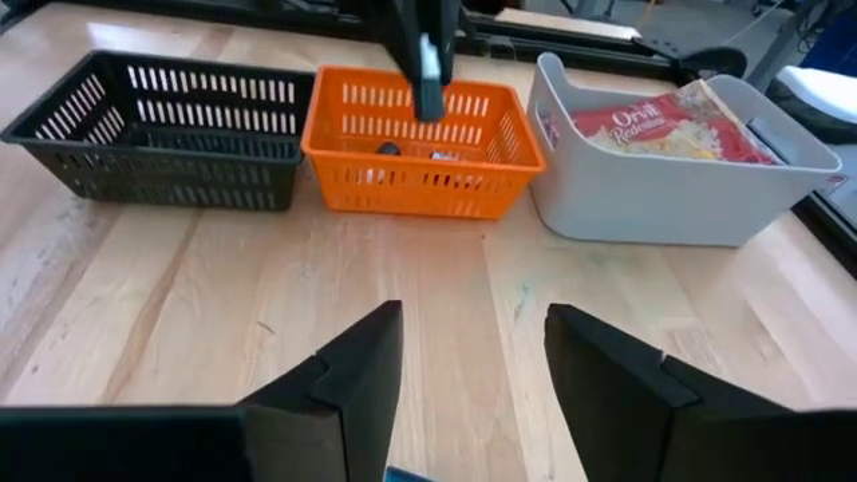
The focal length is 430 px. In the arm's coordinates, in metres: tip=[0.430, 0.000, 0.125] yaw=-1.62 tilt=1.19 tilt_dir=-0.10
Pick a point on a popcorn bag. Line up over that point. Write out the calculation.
Popcorn bag: at (656, 123)
Where the gripper would land: below the picture
Offset right in the picture ≈ 0.174 m
Offset up in the picture ≈ 0.244 m
Picture right, in the arm's axes = (cos(yaw), sin(yaw)) = (cos(-1.62), sin(-1.62)) = (-0.049, -0.999)
Picture up, in the arm's axes = (-sin(yaw), cos(yaw)) = (0.999, -0.049)
Move = offset right * picture right + offset up * picture up = 0.174 * (-0.049, -0.999) + 0.244 * (0.999, -0.049) = (0.235, -0.186) m
New position = tip + move = (0.430, 0.000) + (0.235, -0.186) = (0.665, -0.186) m
Length of the move = sqrt(0.235^2 + (-0.186)^2) = 0.300 m
Lined up to begin with (within 0.02 m)? 0.300 >= 0.02, so no
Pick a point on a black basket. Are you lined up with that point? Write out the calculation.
Black basket: at (160, 127)
Where the gripper would land: below the picture
Offset right in the picture ≈ -0.204 m
Offset up in the picture ≈ 0.228 m
Picture right, in the arm's axes = (cos(yaw), sin(yaw)) = (cos(-1.62), sin(-1.62)) = (-0.049, -0.999)
Picture up, in the arm's axes = (-sin(yaw), cos(yaw)) = (0.999, -0.049)
Move = offset right * picture right + offset up * picture up = -0.204 * (-0.049, -0.999) + 0.228 * (0.999, -0.049) = (0.238, 0.193) m
New position = tip + move = (0.430, 0.000) + (0.238, 0.193) = (0.668, 0.193) m
Length of the move = sqrt(0.238^2 + 0.193^2) = 0.306 m
Lined up (within 0.02 m)? 0.306 >= 0.02, so no
